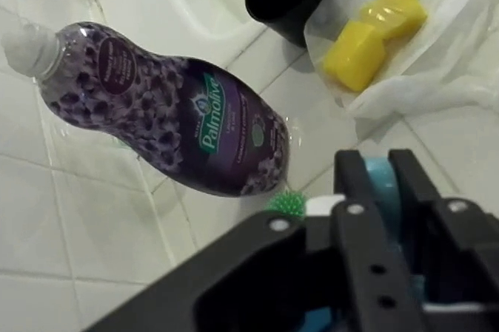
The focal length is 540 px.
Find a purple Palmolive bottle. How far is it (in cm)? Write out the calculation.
Pixel: (186, 117)
Edges: (124, 143), (170, 55)
Span in pixels = √((170 - 124)² + (143 - 55)²) = 99 px
True span ≈ 6.8 cm
Depth = focal length · true span / span in pixels = 540 · 6.8 / 99 = 37.1 cm
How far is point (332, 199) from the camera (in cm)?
14.6
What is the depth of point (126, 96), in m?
0.338
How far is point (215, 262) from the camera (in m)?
0.107
